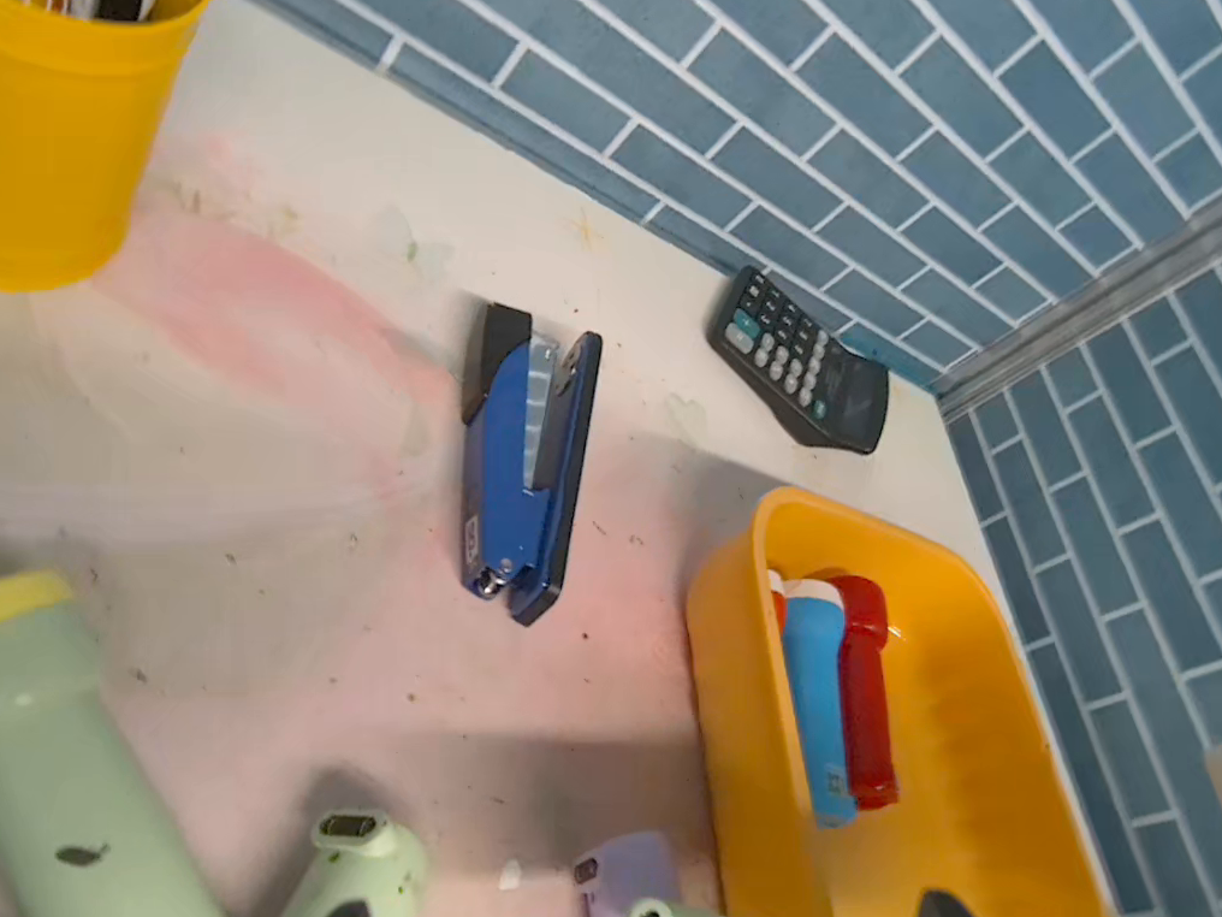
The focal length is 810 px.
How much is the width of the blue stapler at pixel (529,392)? 5.2 centimetres
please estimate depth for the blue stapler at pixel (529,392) 38.6 centimetres
